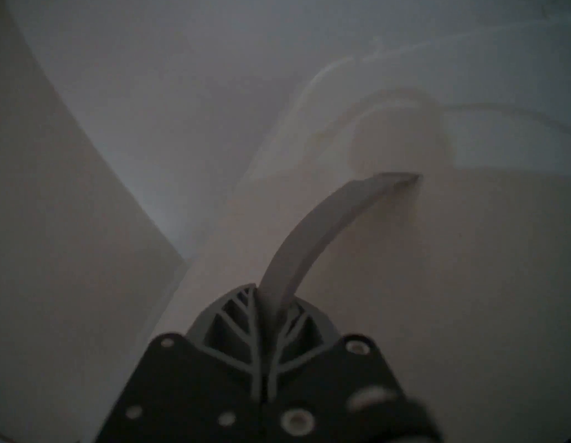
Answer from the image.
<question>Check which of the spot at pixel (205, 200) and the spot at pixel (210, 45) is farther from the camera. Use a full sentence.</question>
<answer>Comparing how far the spot at pixel (205, 200) and the spot at pixel (210, 45) are from the camera, the farther is the spot at pixel (205, 200).</answer>
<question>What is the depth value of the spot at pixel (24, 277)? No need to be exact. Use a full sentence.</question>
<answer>From the viewpoint of this photo, the spot at pixel (24, 277) is 355 mm away.</answer>
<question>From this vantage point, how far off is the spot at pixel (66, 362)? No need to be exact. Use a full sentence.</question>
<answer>The distance from the camera to the spot at pixel (66, 362) comes out to 388 mm.</answer>
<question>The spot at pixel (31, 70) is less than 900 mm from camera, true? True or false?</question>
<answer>True.</answer>
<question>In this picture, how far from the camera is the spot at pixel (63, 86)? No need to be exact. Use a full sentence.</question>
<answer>The distance from the camera to the spot at pixel (63, 86) is 418 mm.</answer>
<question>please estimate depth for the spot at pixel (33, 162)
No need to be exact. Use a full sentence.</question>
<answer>The estimated depth of the spot at pixel (33, 162) from the camera is 388 mm.</answer>
